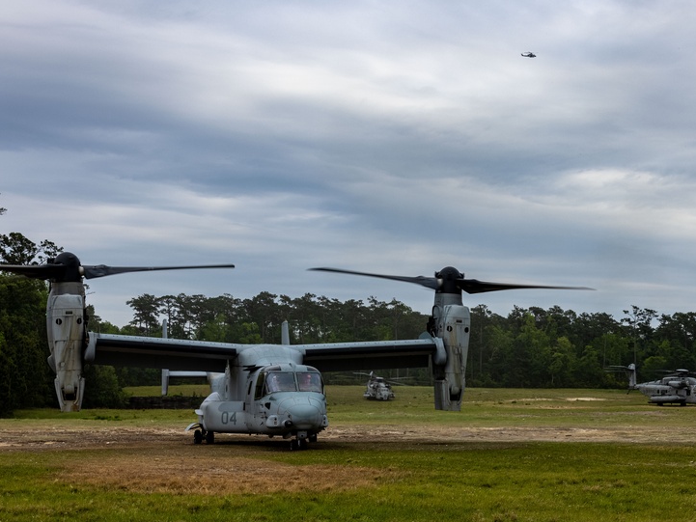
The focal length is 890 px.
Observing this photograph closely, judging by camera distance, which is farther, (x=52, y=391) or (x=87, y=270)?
(x=52, y=391)

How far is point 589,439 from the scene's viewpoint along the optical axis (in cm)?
3035

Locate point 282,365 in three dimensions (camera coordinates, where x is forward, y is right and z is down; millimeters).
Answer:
(25904, -1908, 3047)

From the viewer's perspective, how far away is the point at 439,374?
92.0 ft

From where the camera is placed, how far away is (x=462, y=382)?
27871 mm

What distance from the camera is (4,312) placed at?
7301cm

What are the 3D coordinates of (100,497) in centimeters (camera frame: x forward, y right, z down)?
(1395, -385, 369)

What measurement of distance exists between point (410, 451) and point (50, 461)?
30.8 ft

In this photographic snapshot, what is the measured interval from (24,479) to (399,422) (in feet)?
102

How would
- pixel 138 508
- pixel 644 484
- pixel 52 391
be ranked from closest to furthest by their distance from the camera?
1. pixel 138 508
2. pixel 644 484
3. pixel 52 391

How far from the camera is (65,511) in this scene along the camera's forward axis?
12.5 m

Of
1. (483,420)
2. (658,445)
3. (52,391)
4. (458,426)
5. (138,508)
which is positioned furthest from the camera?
(52,391)

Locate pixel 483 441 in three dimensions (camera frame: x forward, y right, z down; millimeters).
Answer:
(28852, 4444, 5940)

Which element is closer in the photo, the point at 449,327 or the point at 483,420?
the point at 449,327

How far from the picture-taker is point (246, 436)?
3406 centimetres

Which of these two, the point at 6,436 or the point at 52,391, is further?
the point at 52,391

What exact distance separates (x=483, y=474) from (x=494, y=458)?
3.63m

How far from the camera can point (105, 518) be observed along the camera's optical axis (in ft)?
39.8

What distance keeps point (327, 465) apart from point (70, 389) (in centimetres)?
979

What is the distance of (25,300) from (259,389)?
60.1m

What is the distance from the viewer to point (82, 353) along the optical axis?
26243 mm

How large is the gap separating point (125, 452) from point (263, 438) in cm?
886

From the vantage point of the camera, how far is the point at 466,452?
2366 cm
